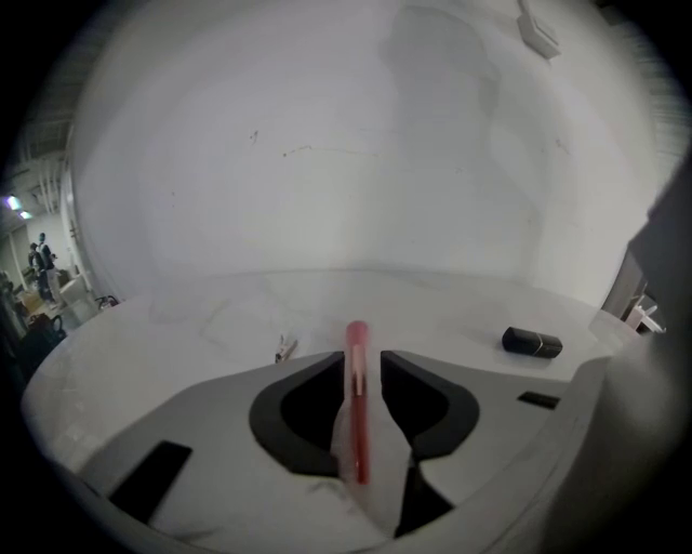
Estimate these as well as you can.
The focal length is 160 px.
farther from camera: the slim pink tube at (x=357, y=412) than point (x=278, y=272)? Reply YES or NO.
NO

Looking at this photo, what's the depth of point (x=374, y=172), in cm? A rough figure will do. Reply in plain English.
Looking through the camera, point (x=374, y=172) is about 20 centimetres away.

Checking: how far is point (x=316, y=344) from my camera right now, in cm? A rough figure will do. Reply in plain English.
The range from the camera to point (x=316, y=344) is 13 centimetres.

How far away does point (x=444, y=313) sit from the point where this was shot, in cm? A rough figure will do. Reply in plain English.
From the viewpoint of this photo, point (x=444, y=313) is 17 centimetres away.

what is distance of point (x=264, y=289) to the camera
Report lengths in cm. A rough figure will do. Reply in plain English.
The camera sees point (x=264, y=289) at a depth of 19 centimetres.

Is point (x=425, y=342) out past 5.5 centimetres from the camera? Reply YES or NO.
YES

